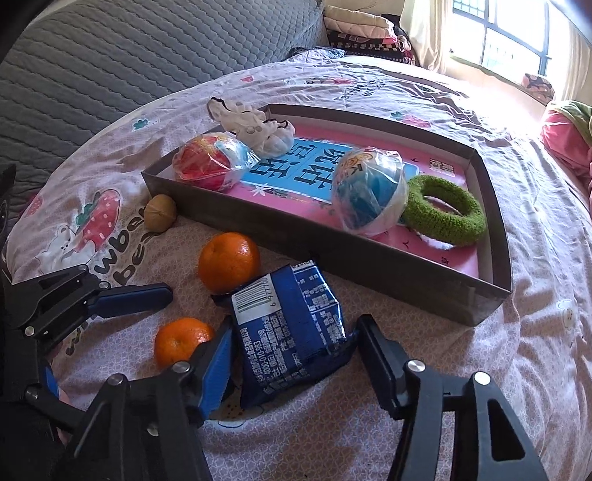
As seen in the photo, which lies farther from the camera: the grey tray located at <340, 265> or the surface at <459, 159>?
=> the surface at <459, 159>
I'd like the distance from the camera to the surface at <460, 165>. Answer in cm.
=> 23.3 centimetres
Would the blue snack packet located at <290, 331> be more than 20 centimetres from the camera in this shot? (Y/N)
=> N
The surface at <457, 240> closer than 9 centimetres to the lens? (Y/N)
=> N
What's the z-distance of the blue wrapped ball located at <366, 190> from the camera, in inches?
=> 4.8 inches
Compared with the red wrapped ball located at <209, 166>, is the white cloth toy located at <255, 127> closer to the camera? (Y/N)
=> N
